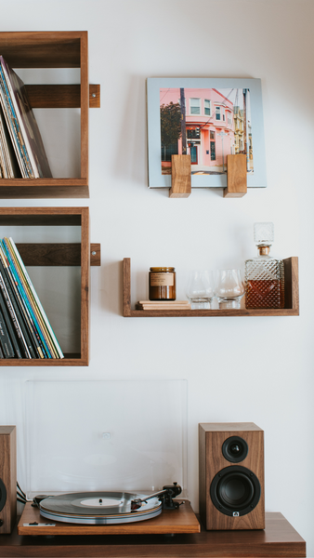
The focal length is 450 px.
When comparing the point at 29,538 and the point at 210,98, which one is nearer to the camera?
the point at 29,538

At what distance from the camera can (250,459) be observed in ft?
4.49

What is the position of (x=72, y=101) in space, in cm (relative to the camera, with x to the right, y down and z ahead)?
(-29, -62, 156)

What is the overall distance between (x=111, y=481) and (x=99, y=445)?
0.42 feet

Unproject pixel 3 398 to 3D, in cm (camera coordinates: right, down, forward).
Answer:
(-53, 41, 154)

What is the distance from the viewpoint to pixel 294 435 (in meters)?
1.58

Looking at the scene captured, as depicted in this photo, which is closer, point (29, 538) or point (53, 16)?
point (29, 538)

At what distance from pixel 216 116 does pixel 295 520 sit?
4.74 feet

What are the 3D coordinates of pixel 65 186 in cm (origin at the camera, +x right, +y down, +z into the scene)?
(-28, -28, 135)

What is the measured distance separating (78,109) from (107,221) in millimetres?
410

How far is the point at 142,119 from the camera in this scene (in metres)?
1.59

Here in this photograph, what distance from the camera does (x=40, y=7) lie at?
1.59 metres

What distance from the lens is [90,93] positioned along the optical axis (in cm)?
158

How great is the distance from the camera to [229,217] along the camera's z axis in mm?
1608

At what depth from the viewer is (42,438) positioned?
60.2 inches

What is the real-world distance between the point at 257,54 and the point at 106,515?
1613 millimetres

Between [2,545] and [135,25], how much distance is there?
1731 millimetres

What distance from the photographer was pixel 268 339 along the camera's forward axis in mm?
1595

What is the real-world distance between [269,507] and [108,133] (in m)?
1.43

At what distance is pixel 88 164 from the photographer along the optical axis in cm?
143
